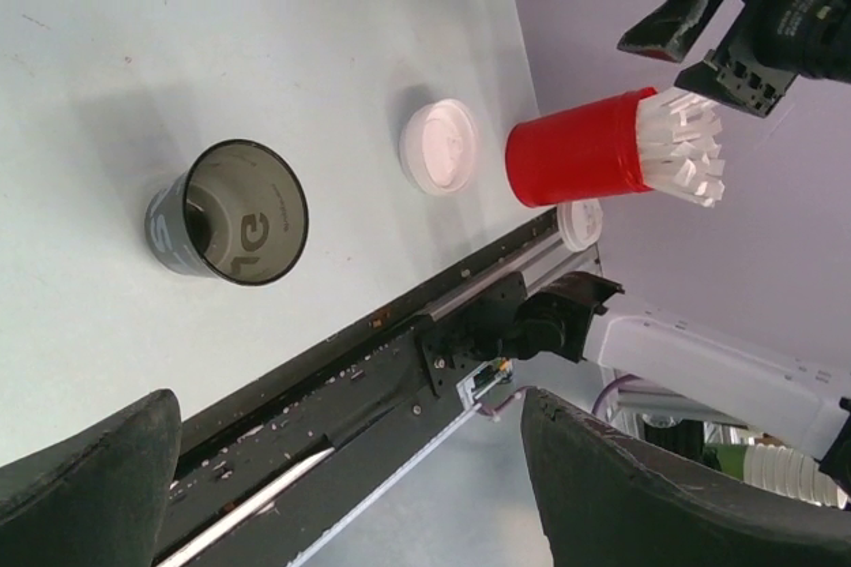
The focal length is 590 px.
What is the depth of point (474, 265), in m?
0.669
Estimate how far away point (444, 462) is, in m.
0.623
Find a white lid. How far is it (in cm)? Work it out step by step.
Pixel: (439, 136)
Edge pixels: (439, 101), (439, 194)
Apparent size = 194 - 101 = 93 px
Physical size ≈ 8.9 cm
Depth = focal length · physical size / apparent size = 590 · 8.9 / 93 = 56.5 cm
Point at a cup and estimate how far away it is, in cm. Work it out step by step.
Pixel: (571, 150)
Edge pixels: (505, 160), (635, 141)
Apparent size = √((635 - 505)² + (160 - 141)²) = 131 px
Physical size ≈ 14.9 cm
Depth = focal length · physical size / apparent size = 590 · 14.9 / 131 = 67.1 cm
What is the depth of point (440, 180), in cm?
58.8
